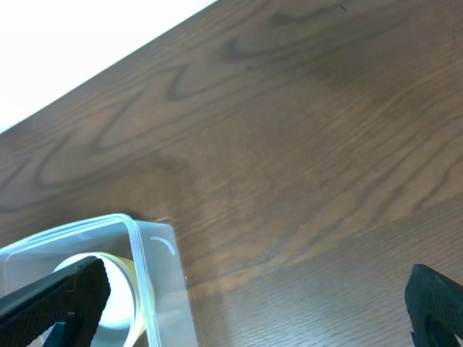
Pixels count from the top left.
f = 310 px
### How far do I need to slide sideways to line up with the container at (x=138, y=241)? (in millimetres) Positive means right.
-107

### How far should the end effector advance along its axis to be level with the container at (x=138, y=241)? (in millimetres)
163

